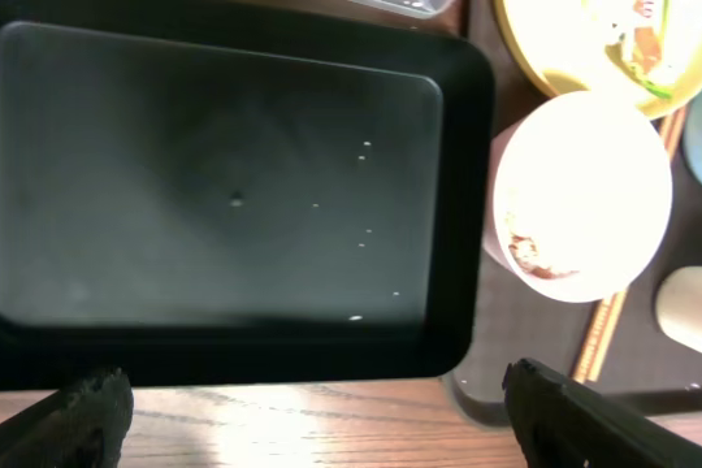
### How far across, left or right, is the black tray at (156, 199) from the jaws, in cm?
Left: 8.6 centimeters

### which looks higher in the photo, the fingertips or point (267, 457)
The fingertips

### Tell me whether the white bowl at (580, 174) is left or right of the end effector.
Right

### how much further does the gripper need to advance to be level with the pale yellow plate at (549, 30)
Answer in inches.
9.2 inches

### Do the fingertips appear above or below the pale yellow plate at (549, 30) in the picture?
Below

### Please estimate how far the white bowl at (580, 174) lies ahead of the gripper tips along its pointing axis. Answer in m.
0.192 meters

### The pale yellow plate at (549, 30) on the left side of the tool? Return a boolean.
False

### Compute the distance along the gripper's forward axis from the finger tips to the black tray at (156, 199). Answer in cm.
14.6 centimeters

